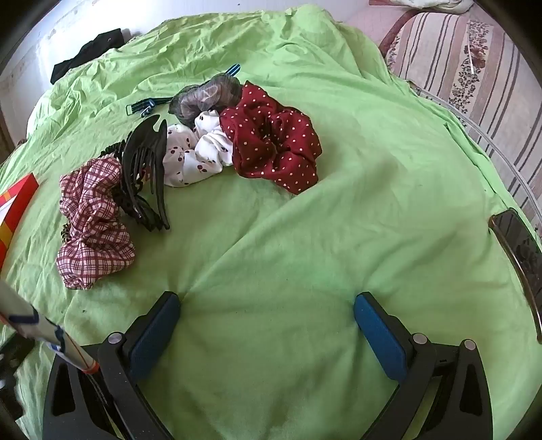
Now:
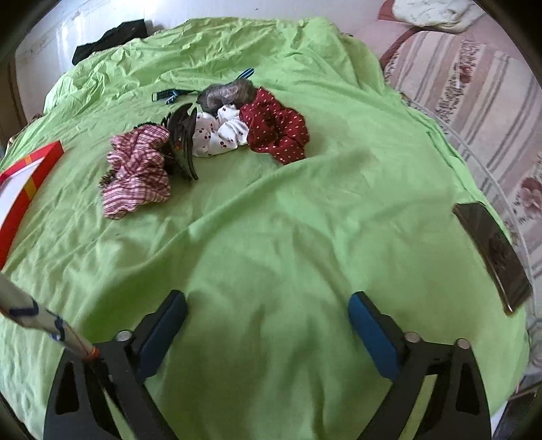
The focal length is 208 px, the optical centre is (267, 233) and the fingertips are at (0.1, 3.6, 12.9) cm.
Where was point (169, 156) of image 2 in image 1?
[127, 199]
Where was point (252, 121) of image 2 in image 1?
[235, 134]
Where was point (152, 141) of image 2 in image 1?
[99, 184]
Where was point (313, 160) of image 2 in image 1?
[329, 183]
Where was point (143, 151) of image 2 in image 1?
[87, 202]
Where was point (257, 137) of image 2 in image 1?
[247, 158]
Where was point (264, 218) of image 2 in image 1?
[273, 287]
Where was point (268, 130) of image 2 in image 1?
[262, 145]
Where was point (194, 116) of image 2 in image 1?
[163, 132]
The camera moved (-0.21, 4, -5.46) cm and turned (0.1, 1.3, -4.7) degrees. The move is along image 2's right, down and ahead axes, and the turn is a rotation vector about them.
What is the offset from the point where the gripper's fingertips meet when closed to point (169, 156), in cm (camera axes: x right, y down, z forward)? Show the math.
Same point in image 1: (127, 199)
Lens distortion: too large to triangulate
Depth by eye ≈ 15.9 cm
Right of the camera ≈ -8.6 cm
Down from the camera ≈ -6.7 cm
From the fingertips = (right, down, depth) − fingertips = (-8.6, -6.7, 15.9) − (0.1, 3.6, 12.9) = (-8.7, -10.3, 3.0) cm
Between the fingers? no
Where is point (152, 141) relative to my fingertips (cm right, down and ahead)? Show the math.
Same point in image 1: (99, 184)
Lens distortion: too large to triangulate
Depth by eye ≈ 14.0 cm
Right of the camera ≈ -9.4 cm
Down from the camera ≈ -7.5 cm
From the fingertips = (right, down, depth) − fingertips = (-9.4, -7.5, 14.0) − (0.1, 3.6, 12.9) = (-9.5, -11.1, 1.1) cm
Between the fingers? no
